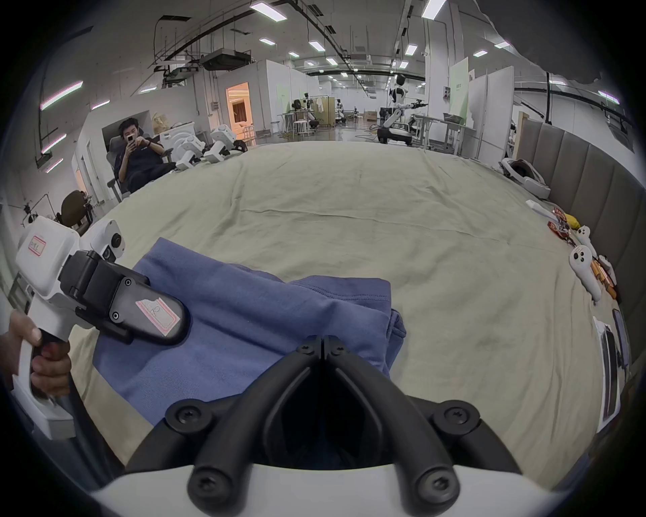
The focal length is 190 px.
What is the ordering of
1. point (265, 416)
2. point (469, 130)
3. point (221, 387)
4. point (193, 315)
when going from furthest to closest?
point (469, 130) > point (193, 315) > point (221, 387) > point (265, 416)

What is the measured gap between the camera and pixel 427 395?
0.317 feet

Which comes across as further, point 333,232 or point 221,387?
point 333,232

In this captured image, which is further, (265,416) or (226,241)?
(226,241)

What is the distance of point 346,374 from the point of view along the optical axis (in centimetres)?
7.0

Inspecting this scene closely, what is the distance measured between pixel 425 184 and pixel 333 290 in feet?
1.163

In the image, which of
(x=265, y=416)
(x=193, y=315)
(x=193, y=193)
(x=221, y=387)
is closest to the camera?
(x=265, y=416)

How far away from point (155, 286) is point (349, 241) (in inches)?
8.39

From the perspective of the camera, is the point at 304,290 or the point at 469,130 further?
the point at 469,130

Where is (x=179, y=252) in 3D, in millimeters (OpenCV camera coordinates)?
(-133, -6, 146)

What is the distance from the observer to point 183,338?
12.3 centimetres

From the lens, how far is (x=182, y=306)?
136mm

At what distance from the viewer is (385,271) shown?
0.597 feet

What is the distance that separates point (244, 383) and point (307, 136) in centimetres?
547.7

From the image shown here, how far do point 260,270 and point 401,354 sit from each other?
15.0cm

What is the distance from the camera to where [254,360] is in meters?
0.120

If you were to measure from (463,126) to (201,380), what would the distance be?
13.205 feet

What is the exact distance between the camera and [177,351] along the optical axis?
0.114 meters

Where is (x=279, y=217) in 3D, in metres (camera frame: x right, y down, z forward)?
(-0.062, -0.060, 0.265)

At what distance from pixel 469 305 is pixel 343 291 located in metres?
0.125

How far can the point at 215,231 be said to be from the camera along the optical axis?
24.8cm

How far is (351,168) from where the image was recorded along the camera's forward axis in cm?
43.8

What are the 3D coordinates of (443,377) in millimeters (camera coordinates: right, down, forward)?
(87, 86, 104)
